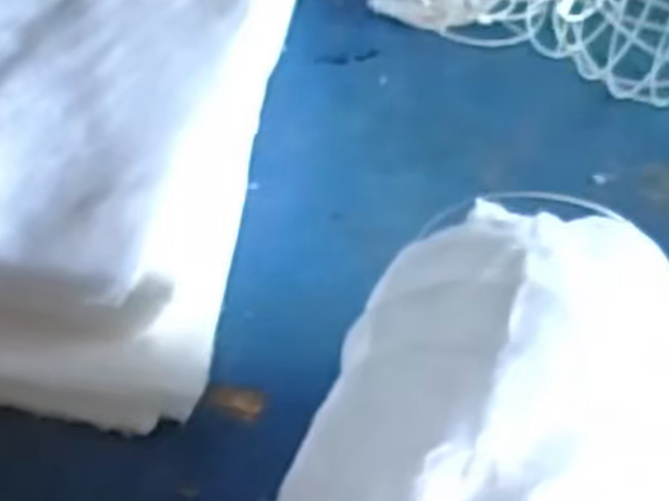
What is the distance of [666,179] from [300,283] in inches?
9.92

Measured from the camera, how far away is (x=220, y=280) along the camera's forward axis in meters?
0.54

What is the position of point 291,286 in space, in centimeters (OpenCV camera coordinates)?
(-2.4, 2.0, 55.9)

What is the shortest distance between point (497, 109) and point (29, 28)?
0.30 m

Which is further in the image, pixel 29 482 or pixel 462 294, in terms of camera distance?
pixel 29 482

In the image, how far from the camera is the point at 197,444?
1.577 ft

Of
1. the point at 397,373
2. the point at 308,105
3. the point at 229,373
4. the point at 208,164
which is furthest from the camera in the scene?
the point at 308,105

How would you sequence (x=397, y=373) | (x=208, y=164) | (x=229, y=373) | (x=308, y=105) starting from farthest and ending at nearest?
(x=308, y=105) → (x=208, y=164) → (x=229, y=373) → (x=397, y=373)

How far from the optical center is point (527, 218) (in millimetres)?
421

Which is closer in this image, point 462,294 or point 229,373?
point 462,294

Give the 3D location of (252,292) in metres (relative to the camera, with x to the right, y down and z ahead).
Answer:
(-0.044, 0.023, 0.548)

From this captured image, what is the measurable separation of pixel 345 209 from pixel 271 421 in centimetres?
15.8

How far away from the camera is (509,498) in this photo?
338mm

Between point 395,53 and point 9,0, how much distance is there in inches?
10.60

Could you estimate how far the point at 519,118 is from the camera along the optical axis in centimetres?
68.6

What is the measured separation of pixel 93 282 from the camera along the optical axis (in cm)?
44.5

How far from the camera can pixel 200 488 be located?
0.46 metres

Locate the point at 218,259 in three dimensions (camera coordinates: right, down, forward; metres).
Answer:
(-0.063, 0.005, 0.553)

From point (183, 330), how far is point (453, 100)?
0.28 m

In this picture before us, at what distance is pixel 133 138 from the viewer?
1.644 feet

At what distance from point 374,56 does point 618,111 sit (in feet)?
0.55

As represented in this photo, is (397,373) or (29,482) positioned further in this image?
(29,482)

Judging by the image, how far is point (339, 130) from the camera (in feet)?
2.15
